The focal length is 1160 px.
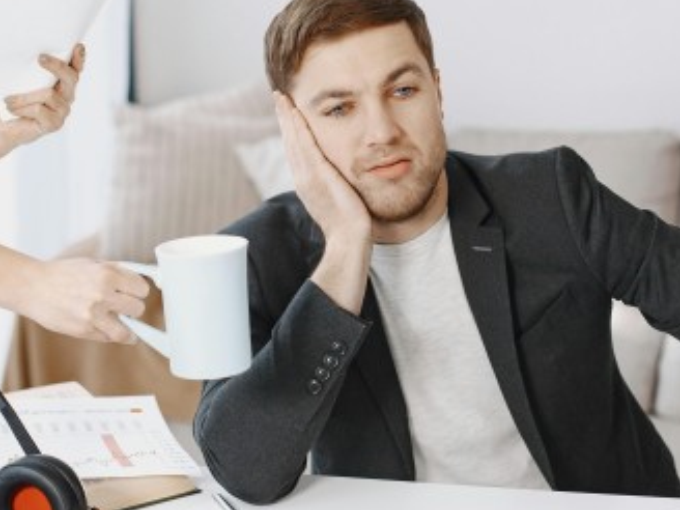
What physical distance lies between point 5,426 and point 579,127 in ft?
7.97

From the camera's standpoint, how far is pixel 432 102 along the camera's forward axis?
1.55 m

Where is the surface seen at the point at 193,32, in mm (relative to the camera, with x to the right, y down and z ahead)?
(-461, -704, 3679)

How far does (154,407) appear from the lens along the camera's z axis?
1445 mm

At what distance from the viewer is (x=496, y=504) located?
1222 millimetres

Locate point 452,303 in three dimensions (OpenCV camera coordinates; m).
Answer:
(0.15, 0.06, 1.54)

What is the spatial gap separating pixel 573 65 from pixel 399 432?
7.14ft

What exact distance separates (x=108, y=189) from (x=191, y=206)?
0.22m

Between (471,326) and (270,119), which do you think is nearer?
(471,326)

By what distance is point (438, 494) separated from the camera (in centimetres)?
125

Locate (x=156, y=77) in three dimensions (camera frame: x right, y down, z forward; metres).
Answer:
(-0.59, -0.57, 3.74)

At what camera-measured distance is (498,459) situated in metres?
1.55

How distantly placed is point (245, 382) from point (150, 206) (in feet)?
5.86

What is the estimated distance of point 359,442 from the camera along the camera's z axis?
5.00 ft

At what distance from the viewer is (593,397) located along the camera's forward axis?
62.0 inches

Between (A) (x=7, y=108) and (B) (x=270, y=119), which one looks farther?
(B) (x=270, y=119)

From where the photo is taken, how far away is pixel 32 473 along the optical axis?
3.62 feet

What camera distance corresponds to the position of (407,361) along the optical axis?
1540 mm

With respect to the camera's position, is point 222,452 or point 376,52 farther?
point 376,52

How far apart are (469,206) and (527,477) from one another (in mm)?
374

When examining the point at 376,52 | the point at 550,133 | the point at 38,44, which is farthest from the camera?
the point at 550,133

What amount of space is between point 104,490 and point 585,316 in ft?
2.22

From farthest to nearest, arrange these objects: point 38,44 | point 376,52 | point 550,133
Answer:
point 550,133 → point 376,52 → point 38,44
